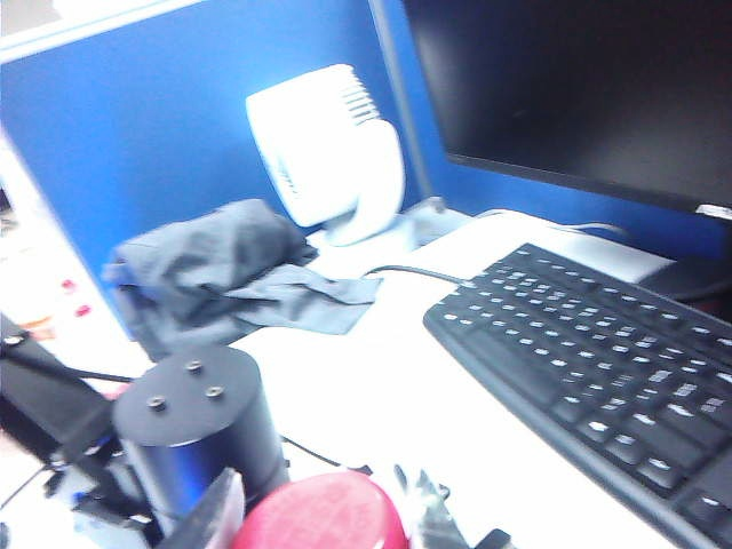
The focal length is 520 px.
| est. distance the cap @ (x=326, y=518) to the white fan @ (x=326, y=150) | 62.4 centimeters |
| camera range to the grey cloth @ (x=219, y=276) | 65.2 centimeters |
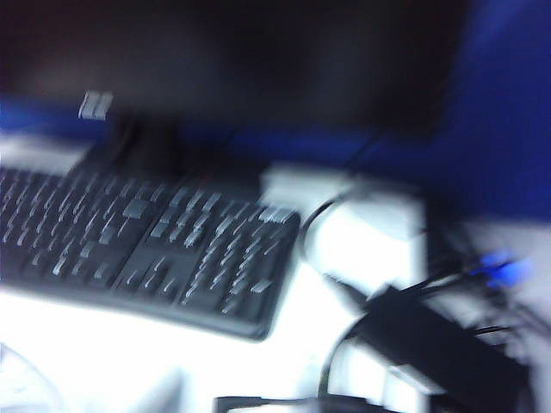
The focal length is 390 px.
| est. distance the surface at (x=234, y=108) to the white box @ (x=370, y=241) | 21.1 centimeters |
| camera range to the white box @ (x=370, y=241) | 43.7 centimeters |
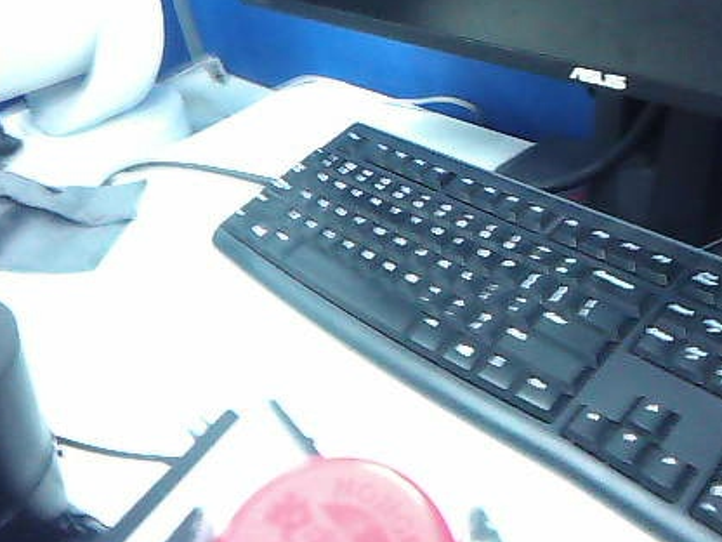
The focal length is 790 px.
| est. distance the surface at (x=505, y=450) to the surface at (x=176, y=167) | 39.9 centimeters |
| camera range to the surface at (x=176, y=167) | 66.9 centimeters |
